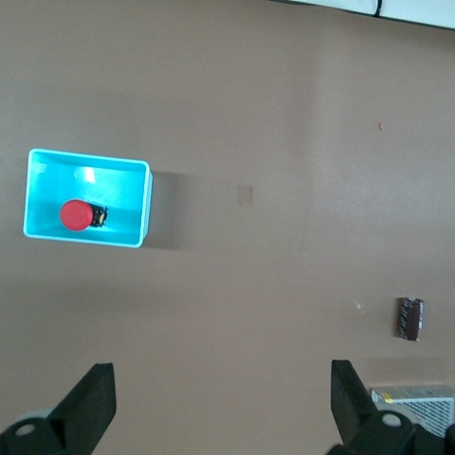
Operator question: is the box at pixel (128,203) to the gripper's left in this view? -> Yes.
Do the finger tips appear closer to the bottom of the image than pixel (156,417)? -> No.
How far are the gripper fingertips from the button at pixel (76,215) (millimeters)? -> Roughly 359 mm.
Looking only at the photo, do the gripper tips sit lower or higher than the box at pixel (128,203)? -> Lower.
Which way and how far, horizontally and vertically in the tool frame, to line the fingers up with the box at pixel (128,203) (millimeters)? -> 165 mm left, 71 mm up.
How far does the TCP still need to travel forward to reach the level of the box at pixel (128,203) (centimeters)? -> Roughly 37.8 cm.
